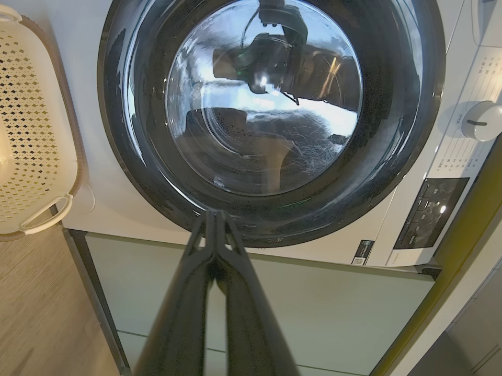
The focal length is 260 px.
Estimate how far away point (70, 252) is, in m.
0.687
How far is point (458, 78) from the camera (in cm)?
32.5
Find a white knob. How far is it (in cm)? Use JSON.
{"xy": [487, 118], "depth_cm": 32.9}
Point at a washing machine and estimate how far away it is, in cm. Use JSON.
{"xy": [303, 114], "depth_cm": 39.6}
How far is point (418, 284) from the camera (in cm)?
47.4
